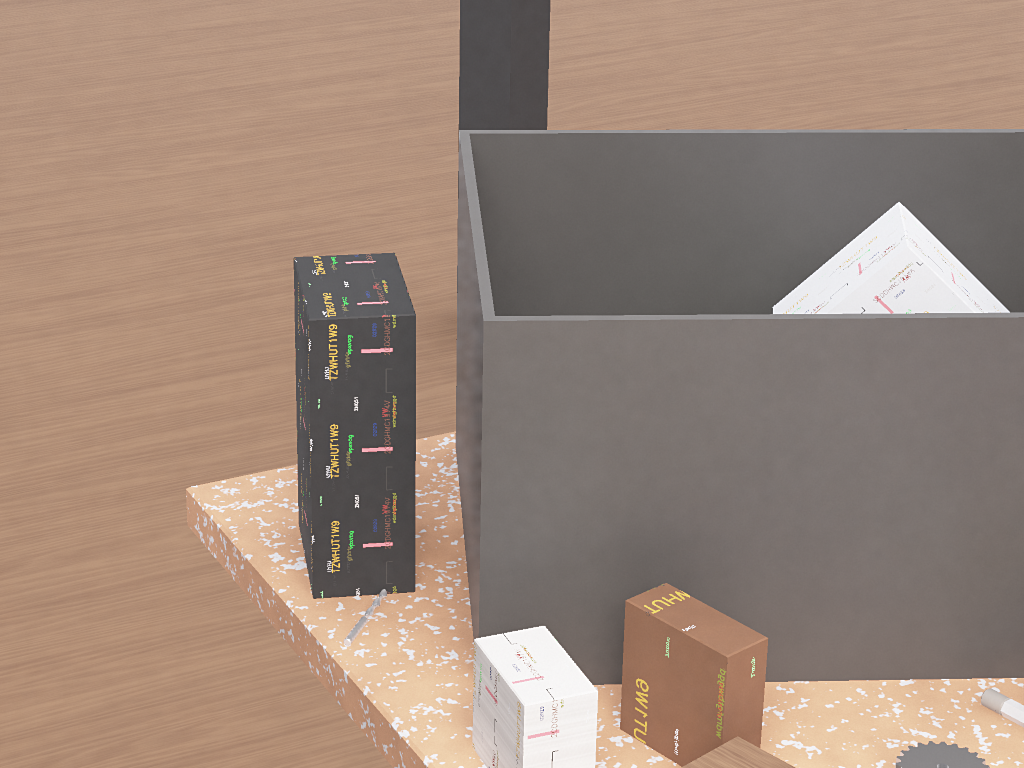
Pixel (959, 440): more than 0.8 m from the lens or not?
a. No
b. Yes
b. Yes
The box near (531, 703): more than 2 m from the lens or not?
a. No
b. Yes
a. No
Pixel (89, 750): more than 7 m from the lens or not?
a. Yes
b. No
b. No
